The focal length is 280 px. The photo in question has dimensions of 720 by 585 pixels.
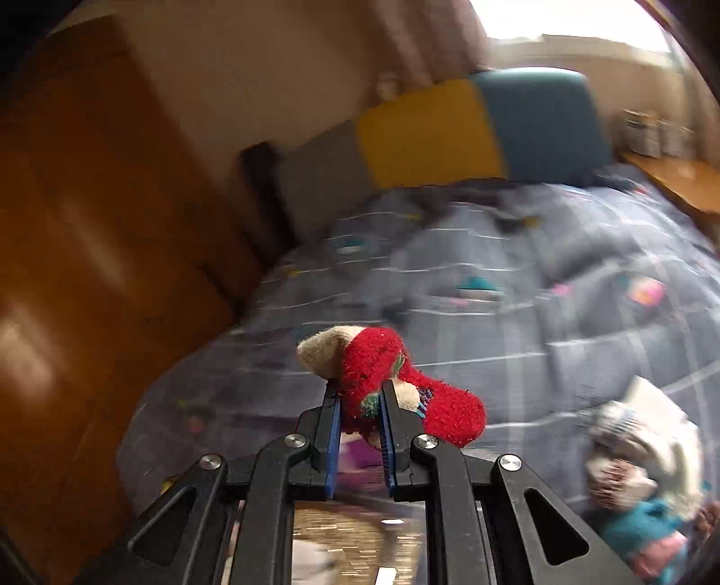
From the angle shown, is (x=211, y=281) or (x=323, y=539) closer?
(x=323, y=539)

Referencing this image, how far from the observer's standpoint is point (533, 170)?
0.57m

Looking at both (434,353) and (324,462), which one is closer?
(324,462)

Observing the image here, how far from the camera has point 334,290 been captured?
0.62 meters

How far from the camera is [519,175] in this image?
601 millimetres

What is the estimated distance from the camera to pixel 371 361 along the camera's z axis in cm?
11.0

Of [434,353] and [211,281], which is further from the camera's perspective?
[211,281]

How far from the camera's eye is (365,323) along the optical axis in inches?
20.49

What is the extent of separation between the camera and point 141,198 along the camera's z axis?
848mm

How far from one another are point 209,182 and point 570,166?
1.56 m

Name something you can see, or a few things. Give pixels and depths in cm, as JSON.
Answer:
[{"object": "bed", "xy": [517, 315], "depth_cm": 39.4}]

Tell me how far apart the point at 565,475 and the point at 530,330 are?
0.735ft

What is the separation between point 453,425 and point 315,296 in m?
0.56

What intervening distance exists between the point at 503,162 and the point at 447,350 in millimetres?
577

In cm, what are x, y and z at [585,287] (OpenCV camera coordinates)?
(35.4, -4.2, 32.2)

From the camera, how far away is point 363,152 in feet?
2.46

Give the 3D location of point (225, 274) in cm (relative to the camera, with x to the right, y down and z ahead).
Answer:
(-65.6, -19.8, 125.0)

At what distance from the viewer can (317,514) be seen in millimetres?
203
